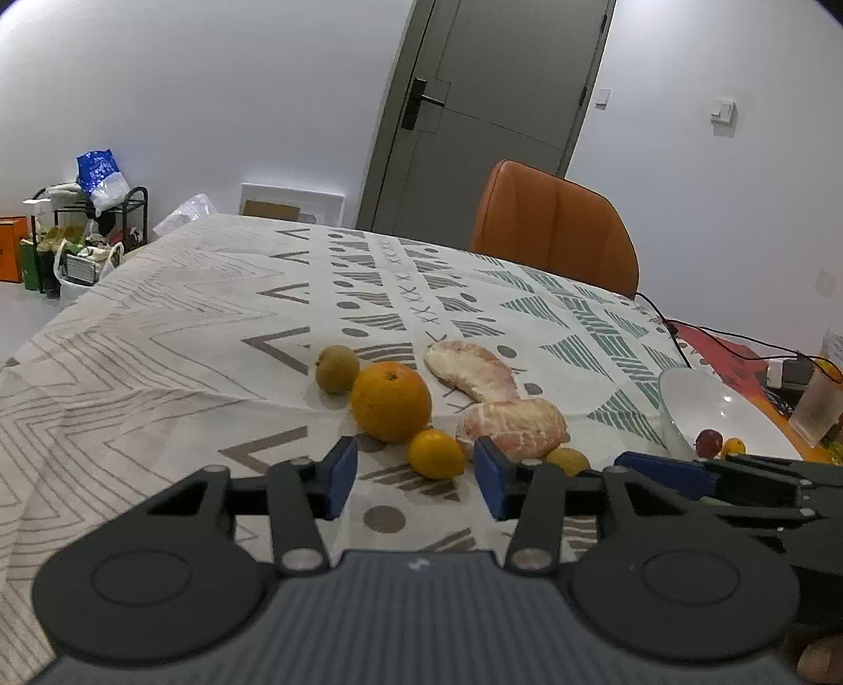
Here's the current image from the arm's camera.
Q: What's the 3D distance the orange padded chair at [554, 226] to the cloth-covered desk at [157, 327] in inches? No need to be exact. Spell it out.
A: Thirty-two inches
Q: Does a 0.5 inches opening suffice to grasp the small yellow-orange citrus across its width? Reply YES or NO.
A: NO
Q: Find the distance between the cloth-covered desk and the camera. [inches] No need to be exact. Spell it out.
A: Eight inches
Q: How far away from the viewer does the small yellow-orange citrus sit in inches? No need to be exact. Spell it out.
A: Seven inches
